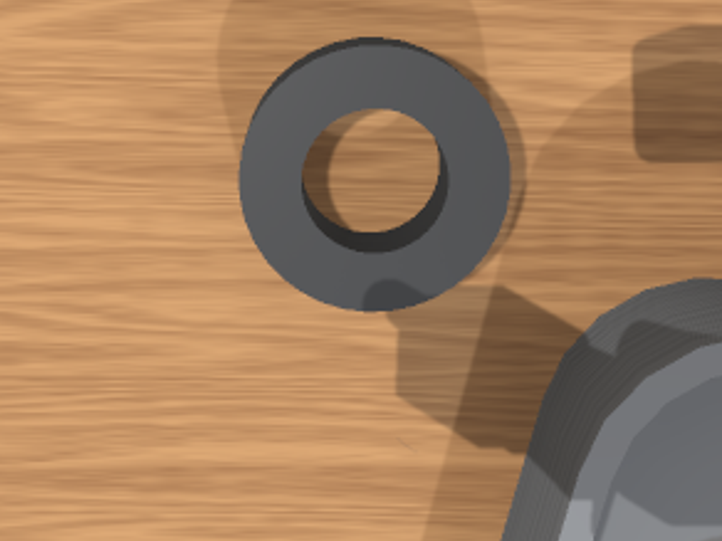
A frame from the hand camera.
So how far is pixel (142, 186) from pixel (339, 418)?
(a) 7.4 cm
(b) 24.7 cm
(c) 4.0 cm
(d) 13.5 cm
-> a
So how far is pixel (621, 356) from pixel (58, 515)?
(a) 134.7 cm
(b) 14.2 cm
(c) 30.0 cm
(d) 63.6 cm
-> b
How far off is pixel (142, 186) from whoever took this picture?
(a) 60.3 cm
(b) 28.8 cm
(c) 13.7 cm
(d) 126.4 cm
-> b
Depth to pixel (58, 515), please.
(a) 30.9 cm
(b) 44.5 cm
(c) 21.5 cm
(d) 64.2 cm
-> a
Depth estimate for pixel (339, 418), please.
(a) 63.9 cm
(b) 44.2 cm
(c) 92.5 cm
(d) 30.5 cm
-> d
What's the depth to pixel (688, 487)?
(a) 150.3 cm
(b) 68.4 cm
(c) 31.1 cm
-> c
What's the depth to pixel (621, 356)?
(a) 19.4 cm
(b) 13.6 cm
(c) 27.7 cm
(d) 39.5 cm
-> c
